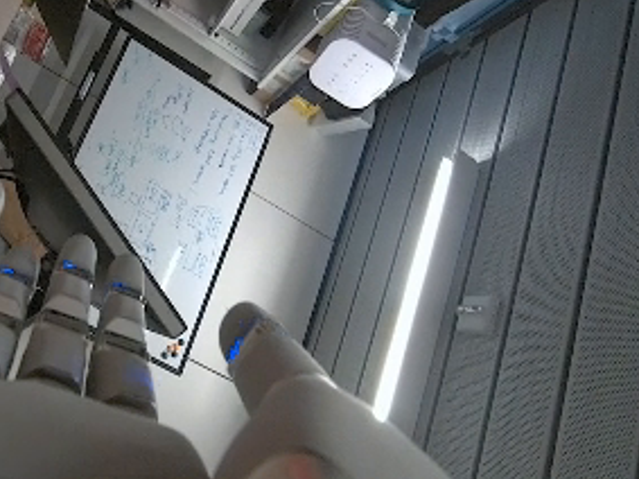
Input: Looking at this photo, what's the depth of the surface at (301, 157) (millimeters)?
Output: 2960
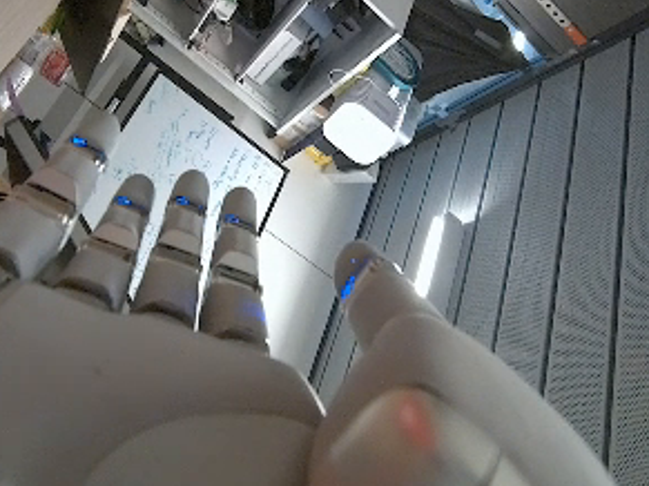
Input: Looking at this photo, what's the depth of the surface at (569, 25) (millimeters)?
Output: 2244
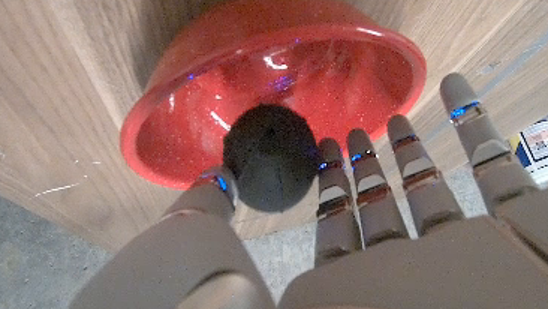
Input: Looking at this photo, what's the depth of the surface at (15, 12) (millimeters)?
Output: 150
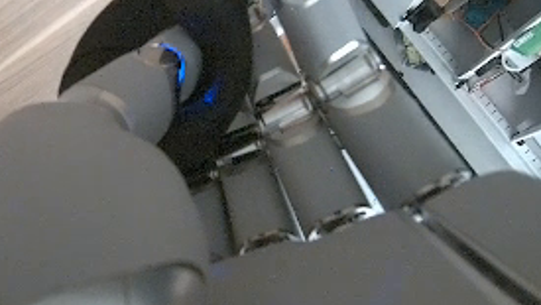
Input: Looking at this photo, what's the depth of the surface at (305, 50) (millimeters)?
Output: 113
